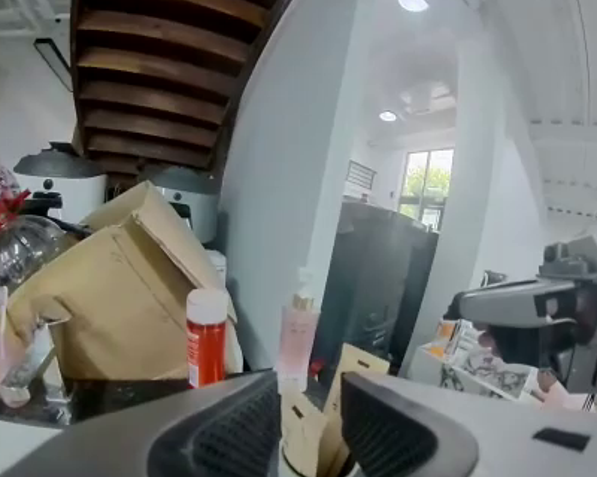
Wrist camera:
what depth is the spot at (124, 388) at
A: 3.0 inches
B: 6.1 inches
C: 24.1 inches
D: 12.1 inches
D
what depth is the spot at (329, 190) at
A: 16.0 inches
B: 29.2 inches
B
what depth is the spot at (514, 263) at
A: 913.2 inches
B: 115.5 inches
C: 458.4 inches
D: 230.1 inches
B
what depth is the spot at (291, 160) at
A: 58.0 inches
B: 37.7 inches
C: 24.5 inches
B
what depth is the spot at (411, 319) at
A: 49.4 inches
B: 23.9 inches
A
